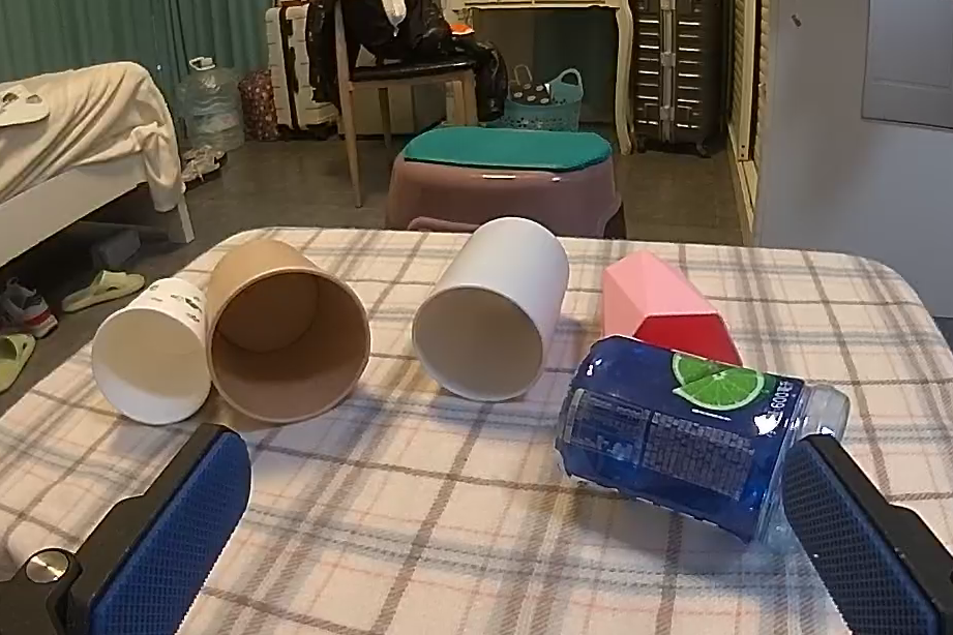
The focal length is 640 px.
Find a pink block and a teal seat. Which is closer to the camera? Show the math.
Pink block: pixel (650, 302), depth ≈ 30.4 cm
Teal seat: pixel (482, 148), depth ≈ 93.4 cm
Compare the depths: 30.4 < 93.4
Closer: pink block
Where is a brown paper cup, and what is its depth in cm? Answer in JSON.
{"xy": [288, 335], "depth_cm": 36.2}
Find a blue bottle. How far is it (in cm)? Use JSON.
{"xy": [684, 432], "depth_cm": 22.2}
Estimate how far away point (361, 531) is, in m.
0.253
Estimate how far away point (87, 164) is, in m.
1.394
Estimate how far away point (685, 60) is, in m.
2.269
